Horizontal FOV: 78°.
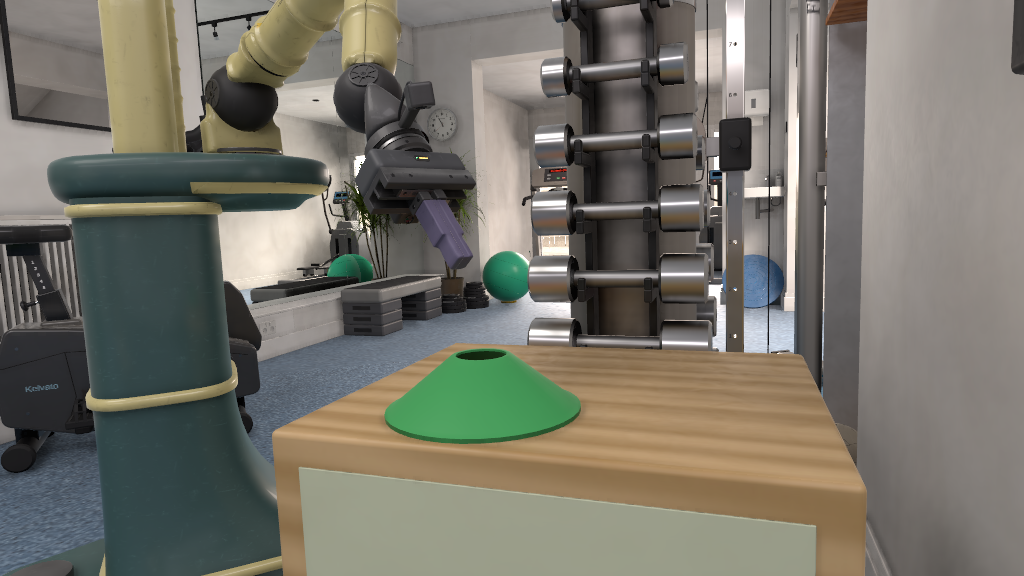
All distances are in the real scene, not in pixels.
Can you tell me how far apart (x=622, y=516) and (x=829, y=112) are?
1.719 m

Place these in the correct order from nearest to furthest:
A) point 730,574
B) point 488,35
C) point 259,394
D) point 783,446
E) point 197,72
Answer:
point 730,574, point 783,446, point 259,394, point 197,72, point 488,35

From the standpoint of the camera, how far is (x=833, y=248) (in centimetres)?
184.3

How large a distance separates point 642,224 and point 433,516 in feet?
2.100

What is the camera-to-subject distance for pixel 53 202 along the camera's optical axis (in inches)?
115.51

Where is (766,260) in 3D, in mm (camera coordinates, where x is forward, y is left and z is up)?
(5339, -2155, 233)

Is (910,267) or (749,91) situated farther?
(749,91)

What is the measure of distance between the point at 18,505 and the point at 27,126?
69.97 inches

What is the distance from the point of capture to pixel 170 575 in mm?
985

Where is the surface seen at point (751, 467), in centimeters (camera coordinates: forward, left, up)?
(43.9, -16.7, -12.5)

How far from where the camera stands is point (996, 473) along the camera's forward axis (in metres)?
0.701

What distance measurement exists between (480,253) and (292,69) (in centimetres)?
522.8

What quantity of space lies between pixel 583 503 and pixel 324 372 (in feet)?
10.759

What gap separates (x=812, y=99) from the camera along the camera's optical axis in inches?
72.32

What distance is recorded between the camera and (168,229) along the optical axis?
0.967 metres

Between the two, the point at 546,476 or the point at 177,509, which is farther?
the point at 177,509

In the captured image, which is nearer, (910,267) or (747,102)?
(910,267)

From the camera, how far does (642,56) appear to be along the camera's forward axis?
98.4 centimetres

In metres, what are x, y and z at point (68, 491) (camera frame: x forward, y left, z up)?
(2.027, 1.426, -0.654)

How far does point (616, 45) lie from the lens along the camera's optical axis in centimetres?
99.1

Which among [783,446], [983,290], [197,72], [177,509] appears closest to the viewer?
[783,446]

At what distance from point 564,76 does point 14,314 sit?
9.204ft

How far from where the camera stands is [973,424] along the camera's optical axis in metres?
0.769
